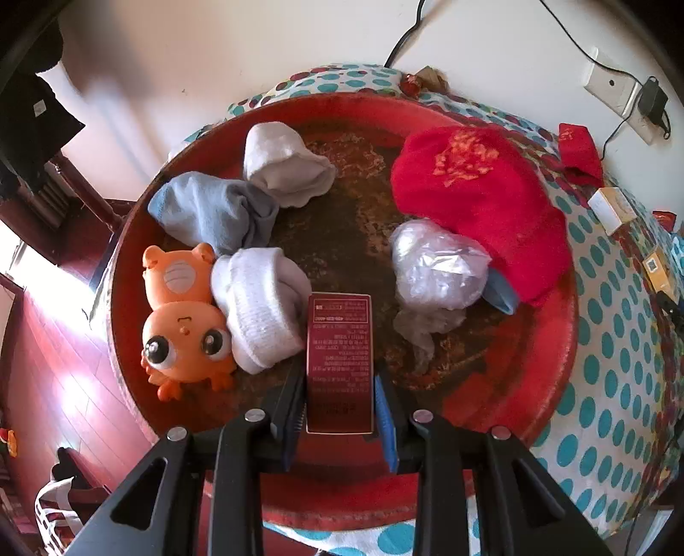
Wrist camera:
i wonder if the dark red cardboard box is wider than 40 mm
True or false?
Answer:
False
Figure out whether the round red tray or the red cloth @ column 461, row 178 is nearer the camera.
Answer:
The red cloth
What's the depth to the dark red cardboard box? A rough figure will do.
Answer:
108 mm
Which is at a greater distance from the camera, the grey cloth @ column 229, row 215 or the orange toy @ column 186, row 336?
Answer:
The grey cloth
